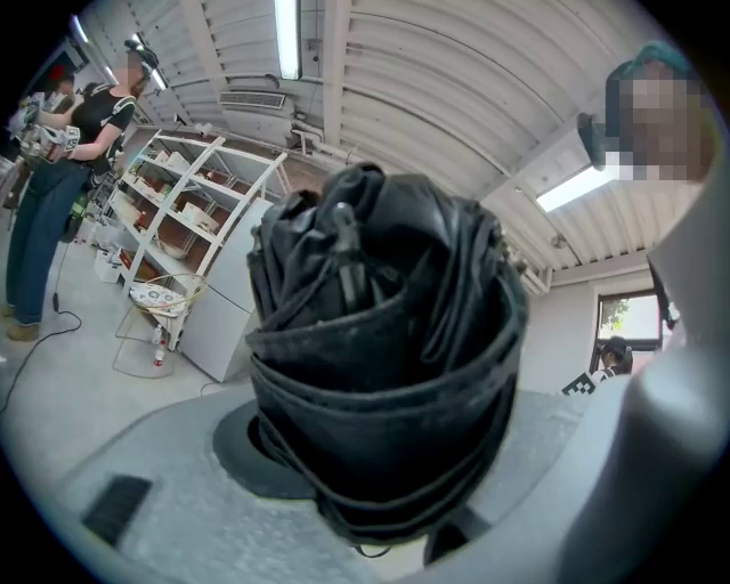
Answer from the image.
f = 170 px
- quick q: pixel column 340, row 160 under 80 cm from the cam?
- No.
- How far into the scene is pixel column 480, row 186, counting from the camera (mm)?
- Its depth is about 1603 mm.
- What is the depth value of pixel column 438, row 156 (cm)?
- Pixel column 438, row 156 sits about 154.1 cm away.
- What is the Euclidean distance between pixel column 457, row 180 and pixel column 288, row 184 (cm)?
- It comes to 194.8 cm.
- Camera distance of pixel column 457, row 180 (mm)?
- Estimated at 1702 mm.
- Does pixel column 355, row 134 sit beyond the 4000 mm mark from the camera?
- No.
